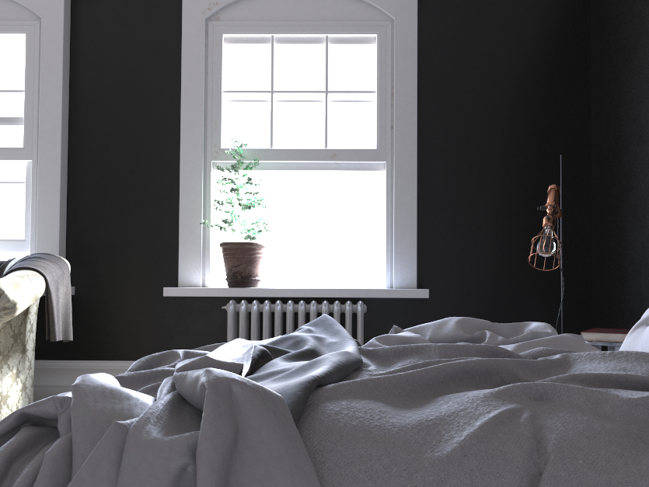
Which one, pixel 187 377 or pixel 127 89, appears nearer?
pixel 187 377

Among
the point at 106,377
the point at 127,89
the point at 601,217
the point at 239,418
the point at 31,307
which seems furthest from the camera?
the point at 127,89

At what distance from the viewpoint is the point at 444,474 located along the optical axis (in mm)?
1299

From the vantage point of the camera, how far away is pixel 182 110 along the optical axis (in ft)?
17.8

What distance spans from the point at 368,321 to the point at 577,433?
4.03 meters

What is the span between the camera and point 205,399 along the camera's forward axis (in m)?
1.27

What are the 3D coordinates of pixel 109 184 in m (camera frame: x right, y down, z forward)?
(-1.72, -0.47, 5.54)

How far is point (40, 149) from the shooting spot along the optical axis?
17.8ft

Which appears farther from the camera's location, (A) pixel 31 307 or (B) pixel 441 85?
(B) pixel 441 85

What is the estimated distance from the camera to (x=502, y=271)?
541 centimetres

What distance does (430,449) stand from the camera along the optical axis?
1.36 metres

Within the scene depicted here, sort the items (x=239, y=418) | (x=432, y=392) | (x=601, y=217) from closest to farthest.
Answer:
(x=239, y=418), (x=432, y=392), (x=601, y=217)

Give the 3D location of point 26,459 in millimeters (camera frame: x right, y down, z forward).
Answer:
(-605, 439, 1399)

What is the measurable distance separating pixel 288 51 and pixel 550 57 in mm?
2082

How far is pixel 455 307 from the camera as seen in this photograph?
5.40m

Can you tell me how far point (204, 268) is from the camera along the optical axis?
17.7ft

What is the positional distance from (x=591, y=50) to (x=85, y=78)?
4047 mm

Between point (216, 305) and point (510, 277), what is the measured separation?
7.64 feet

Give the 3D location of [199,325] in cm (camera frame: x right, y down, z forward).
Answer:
(-99, 65, 545)

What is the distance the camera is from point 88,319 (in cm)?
548

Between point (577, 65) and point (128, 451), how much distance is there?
5.18 meters

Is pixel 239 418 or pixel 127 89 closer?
pixel 239 418

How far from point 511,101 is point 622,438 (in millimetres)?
4456
